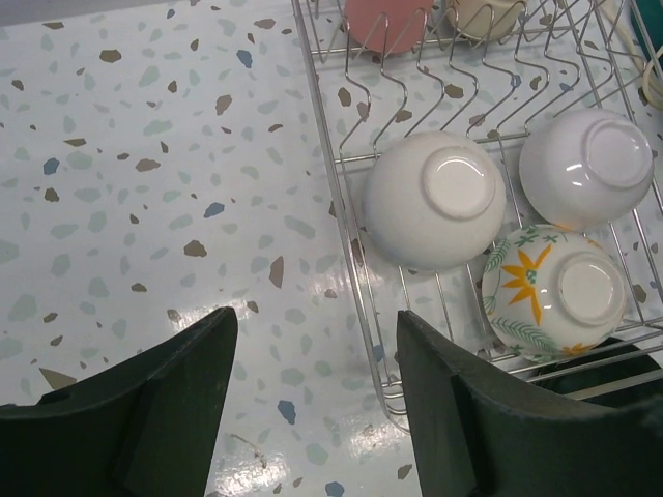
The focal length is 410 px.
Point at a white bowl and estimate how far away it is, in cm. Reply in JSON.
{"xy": [433, 199], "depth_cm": 28.5}
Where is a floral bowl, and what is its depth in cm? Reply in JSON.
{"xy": [553, 290], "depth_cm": 30.5}
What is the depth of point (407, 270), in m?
0.370
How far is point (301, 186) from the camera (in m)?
0.373
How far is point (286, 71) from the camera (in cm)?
39.2
